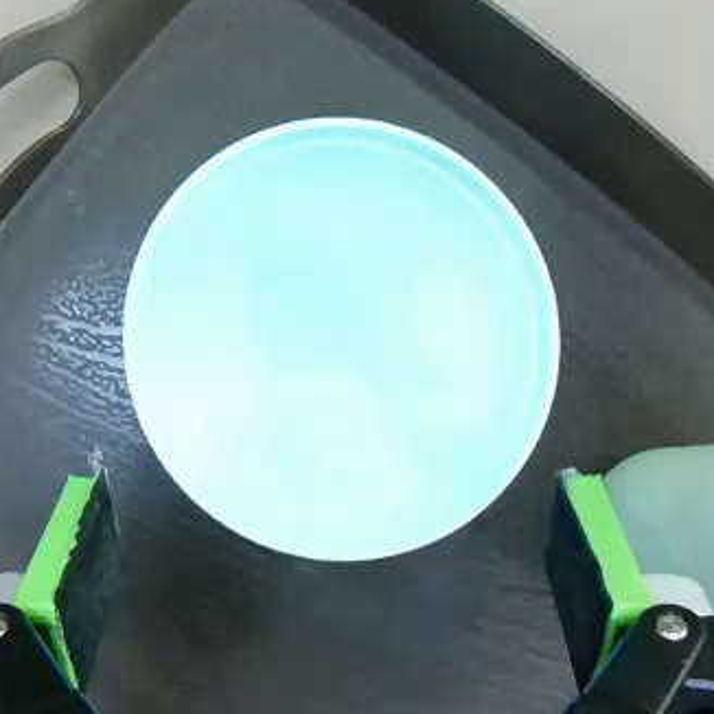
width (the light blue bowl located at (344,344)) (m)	0.11
